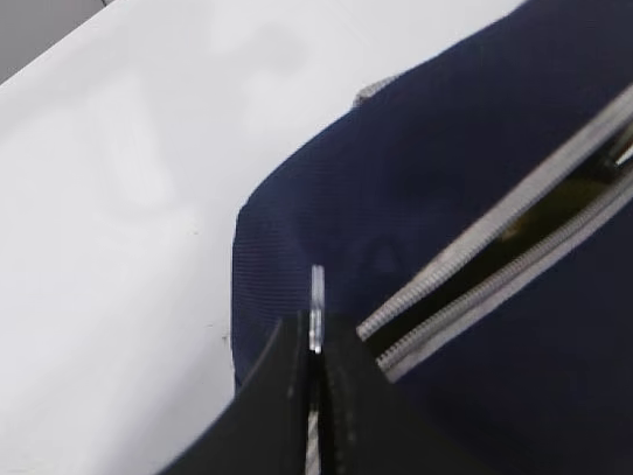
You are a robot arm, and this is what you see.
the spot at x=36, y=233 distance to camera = 49.7 centimeters.
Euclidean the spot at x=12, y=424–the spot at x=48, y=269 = 12.5 centimeters.
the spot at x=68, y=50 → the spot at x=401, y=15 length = 37.6 centimeters.
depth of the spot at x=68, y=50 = 65.4 centimeters.
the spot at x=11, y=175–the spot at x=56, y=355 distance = 21.8 centimeters.
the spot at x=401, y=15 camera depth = 56.3 centimeters.
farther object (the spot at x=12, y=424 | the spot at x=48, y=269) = The spot at x=48, y=269.
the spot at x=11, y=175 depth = 55.0 centimeters.
